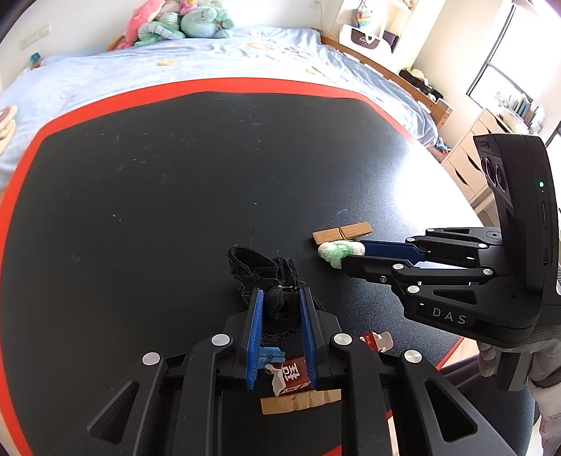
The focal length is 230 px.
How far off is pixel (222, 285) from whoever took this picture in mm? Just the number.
154
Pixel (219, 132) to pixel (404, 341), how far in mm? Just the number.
292
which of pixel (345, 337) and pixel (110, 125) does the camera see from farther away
pixel (110, 125)
